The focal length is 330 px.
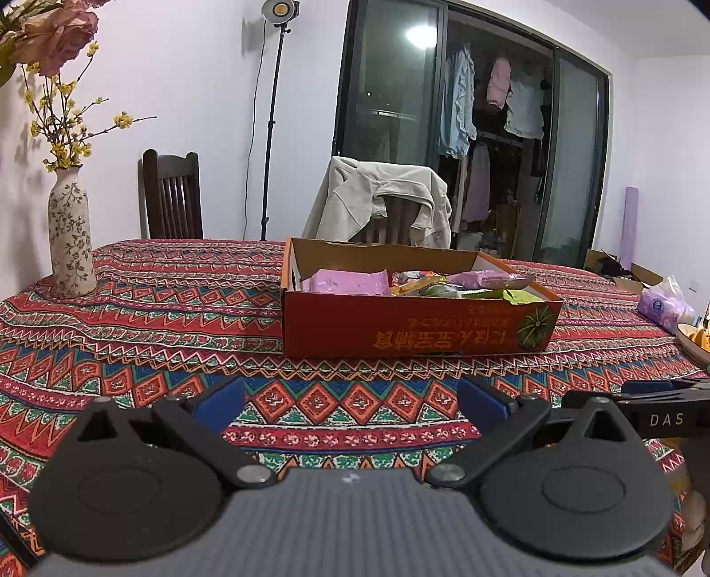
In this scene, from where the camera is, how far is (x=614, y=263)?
2205 mm

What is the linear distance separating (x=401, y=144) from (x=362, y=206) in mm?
1098

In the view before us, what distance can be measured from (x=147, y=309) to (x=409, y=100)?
7.139ft

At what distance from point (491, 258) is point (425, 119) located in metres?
1.879

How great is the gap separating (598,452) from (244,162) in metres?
1.906

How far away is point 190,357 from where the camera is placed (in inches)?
11.52

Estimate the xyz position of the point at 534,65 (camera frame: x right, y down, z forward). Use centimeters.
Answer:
(173.5, -218.8, 222.8)

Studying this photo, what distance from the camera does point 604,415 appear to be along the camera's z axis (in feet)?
0.238

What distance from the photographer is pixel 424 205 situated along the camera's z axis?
1.285 metres

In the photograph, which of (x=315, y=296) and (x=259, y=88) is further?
(x=259, y=88)

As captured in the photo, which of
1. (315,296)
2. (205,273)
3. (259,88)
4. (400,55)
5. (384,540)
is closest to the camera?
(384,540)

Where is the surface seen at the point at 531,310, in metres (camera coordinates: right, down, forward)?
(0.204, 0.017, 0.340)

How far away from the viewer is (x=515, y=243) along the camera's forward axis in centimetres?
382.5

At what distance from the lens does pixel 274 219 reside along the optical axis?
1.890 m

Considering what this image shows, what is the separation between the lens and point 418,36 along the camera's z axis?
1.752 meters

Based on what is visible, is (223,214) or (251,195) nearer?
(223,214)

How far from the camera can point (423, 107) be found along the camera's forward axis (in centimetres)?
197.0
